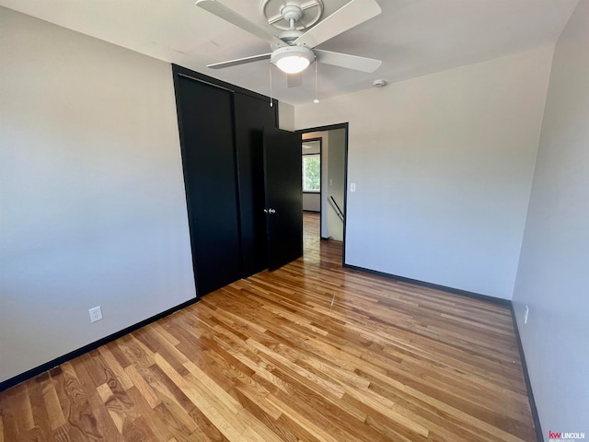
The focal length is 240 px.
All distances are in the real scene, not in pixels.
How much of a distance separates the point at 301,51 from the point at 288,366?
2.09 meters

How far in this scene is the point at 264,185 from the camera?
3.23 meters

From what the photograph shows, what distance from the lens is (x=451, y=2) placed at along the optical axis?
1415 mm

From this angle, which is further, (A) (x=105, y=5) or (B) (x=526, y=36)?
(B) (x=526, y=36)

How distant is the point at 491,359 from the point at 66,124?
11.6 ft

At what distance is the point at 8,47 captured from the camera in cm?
145

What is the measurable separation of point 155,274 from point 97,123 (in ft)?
4.46

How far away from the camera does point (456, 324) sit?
2.14m

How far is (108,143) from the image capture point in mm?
1884

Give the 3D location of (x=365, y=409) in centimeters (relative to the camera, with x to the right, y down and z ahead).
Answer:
(42, 111, 138)

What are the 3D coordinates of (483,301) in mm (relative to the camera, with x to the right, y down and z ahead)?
(2014, 858, 2506)

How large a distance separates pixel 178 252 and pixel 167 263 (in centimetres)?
14

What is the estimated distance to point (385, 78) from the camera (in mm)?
2600

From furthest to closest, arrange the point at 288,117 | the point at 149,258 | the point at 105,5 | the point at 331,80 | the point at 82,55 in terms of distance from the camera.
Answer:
the point at 288,117, the point at 331,80, the point at 149,258, the point at 82,55, the point at 105,5

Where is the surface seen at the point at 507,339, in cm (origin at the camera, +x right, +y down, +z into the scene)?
(176, 98, 194)

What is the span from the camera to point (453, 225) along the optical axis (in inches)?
102

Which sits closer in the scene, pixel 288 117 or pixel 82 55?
pixel 82 55

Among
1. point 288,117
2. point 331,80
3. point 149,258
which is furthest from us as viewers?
point 288,117

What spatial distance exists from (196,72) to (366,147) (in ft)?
6.93

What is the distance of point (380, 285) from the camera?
2.90 metres

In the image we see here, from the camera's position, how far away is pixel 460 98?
2.38 m

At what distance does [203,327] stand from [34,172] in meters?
1.70

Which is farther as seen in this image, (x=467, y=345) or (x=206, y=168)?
(x=206, y=168)
